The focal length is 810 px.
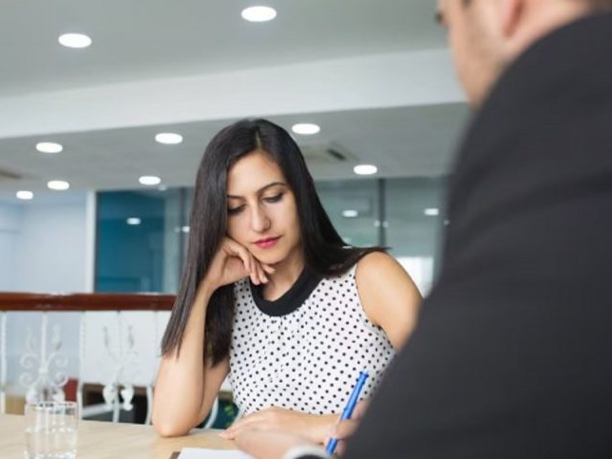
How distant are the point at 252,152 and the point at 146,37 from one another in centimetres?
307

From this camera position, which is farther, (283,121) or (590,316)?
(283,121)

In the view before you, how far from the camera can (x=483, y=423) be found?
0.33m

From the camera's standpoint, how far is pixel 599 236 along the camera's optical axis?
1.08 feet

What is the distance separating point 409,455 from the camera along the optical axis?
1.11 ft

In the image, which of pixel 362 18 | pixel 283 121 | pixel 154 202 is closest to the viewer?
pixel 362 18

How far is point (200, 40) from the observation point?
14.9 feet

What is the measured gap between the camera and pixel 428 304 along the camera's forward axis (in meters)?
0.37

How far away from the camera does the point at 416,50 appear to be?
15.8 ft

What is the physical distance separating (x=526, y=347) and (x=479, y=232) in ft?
0.18

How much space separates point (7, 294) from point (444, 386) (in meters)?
2.81

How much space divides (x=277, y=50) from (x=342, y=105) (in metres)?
0.54

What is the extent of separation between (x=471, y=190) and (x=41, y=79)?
534 centimetres

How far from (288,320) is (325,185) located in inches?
281

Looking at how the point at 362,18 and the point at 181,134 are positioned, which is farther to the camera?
the point at 181,134

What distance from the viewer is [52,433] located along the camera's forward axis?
1173 mm

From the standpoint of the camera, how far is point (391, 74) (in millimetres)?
4897

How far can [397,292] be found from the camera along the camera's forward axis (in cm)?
161

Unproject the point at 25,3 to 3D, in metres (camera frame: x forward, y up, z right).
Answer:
(3.93, 1.11, -1.37)

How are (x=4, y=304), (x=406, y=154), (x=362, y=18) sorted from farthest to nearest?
(x=406, y=154), (x=362, y=18), (x=4, y=304)

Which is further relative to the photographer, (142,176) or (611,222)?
(142,176)

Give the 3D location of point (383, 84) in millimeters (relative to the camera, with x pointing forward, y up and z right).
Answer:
(4911, 875, 466)

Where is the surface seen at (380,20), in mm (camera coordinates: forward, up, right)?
(4259, 1092, 389)
